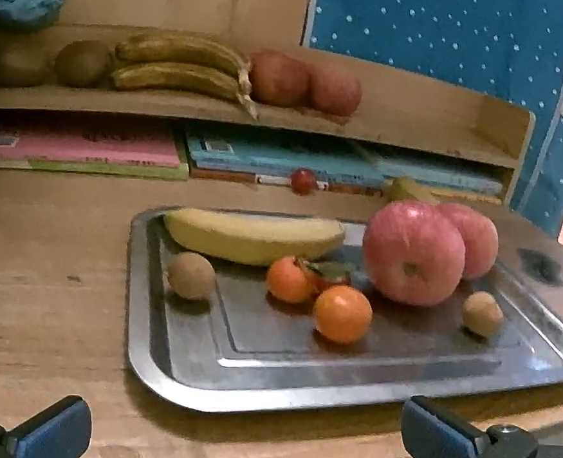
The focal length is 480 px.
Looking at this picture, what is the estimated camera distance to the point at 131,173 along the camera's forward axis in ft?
1.425

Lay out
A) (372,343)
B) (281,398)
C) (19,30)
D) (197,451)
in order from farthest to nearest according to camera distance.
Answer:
(19,30)
(372,343)
(281,398)
(197,451)

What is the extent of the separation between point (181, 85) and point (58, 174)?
170 mm

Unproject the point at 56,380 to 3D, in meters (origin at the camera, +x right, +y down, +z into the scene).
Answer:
(-0.099, 0.065, 0.188)

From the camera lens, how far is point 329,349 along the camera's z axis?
25.6 cm

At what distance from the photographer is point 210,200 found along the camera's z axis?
0.421 m

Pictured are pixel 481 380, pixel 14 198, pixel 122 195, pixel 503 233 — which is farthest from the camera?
pixel 503 233

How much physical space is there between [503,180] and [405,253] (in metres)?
0.415

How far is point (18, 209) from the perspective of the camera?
0.332m

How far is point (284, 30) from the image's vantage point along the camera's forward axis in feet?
1.848

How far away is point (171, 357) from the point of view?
0.221 m

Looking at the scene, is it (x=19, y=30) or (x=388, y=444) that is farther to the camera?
(x=19, y=30)

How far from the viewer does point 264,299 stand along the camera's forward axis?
287 mm

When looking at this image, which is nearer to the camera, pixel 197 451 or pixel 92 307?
pixel 197 451

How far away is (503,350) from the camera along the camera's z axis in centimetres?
28.9

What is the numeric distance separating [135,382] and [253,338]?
72 millimetres

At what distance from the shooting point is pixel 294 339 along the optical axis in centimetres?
25.8

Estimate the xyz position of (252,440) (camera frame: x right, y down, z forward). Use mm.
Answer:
(-11, 86, 185)

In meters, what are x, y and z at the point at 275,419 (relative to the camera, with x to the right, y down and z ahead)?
(-0.002, 0.082, 0.199)

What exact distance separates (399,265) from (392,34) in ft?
1.444

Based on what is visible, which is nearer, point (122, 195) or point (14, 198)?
point (14, 198)

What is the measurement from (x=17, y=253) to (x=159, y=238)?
9.8 centimetres

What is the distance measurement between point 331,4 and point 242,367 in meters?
0.501
